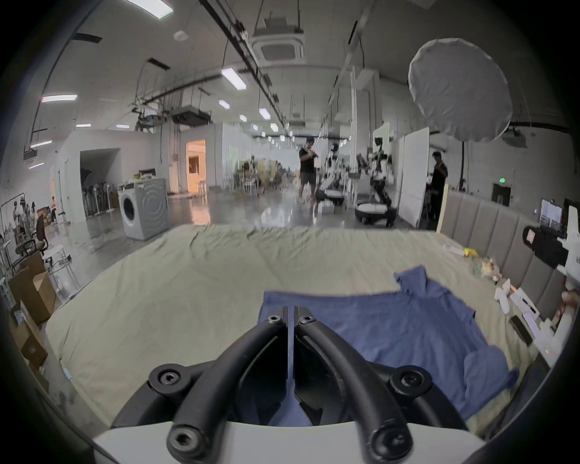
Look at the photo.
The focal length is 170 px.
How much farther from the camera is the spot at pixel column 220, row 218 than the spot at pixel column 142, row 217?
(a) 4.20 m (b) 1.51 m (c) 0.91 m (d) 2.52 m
(b)
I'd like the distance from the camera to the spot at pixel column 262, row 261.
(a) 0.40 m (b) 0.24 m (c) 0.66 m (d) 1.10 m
(c)
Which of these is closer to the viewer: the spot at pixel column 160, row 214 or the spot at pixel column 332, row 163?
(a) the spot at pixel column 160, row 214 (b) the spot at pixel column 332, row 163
(a)
